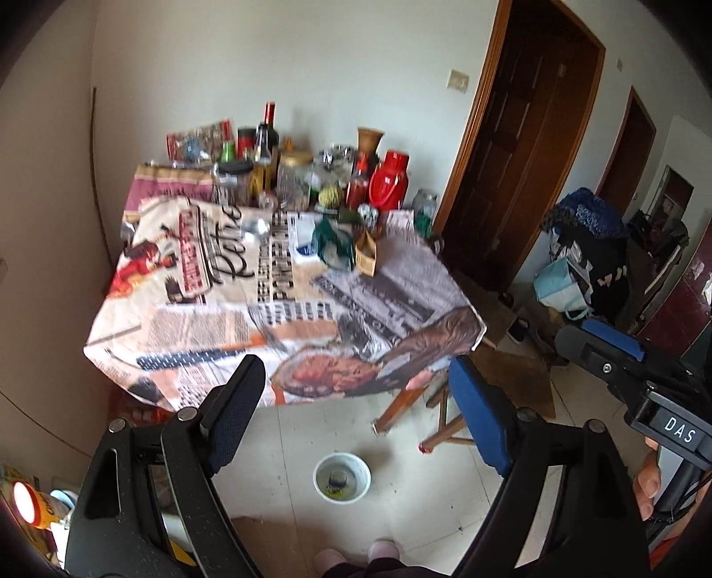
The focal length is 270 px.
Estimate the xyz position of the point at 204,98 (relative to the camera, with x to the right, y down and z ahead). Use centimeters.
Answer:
(-49.8, -61.7, 63.0)

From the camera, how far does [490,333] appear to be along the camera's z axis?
870 mm

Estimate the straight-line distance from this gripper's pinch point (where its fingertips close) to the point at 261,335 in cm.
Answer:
30.9

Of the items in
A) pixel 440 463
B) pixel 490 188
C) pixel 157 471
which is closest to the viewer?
pixel 157 471

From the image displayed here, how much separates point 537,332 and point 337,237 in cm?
151.2

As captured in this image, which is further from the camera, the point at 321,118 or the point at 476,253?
the point at 476,253

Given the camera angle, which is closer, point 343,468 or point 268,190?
point 268,190

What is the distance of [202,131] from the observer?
0.699 meters

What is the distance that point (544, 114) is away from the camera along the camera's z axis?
3.713 ft

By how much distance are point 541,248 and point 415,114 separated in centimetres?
124.9

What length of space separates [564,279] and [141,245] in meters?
1.687

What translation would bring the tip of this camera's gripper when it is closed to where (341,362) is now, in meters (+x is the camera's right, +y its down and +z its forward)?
(-0.023, 0.087, 0.298)

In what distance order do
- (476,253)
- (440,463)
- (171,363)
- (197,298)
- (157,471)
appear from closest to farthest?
(171,363) → (197,298) → (157,471) → (440,463) → (476,253)

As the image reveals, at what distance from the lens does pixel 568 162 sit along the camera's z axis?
1102mm

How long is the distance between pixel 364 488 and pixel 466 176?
6.727 ft

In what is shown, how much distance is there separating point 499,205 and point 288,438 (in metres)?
1.857

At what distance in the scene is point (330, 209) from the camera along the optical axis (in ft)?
2.399

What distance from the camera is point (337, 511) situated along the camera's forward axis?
708 millimetres

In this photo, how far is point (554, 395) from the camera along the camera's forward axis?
1.193 m

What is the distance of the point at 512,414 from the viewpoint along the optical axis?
0.227 ft

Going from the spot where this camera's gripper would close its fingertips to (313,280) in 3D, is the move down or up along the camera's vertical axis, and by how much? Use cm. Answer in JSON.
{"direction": "up", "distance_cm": 4.7}

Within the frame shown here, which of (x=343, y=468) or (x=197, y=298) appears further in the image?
(x=343, y=468)

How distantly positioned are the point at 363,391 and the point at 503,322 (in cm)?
67.2

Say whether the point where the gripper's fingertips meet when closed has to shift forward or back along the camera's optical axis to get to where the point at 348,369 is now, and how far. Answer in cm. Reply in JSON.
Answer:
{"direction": "forward", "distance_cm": 32.0}

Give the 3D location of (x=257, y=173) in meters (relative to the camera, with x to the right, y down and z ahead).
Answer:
(-0.267, -0.306, 0.660)

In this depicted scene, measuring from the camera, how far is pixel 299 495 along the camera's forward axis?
2.403ft

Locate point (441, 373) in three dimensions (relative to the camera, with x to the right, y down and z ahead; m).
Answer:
(0.188, 0.192, 0.567)
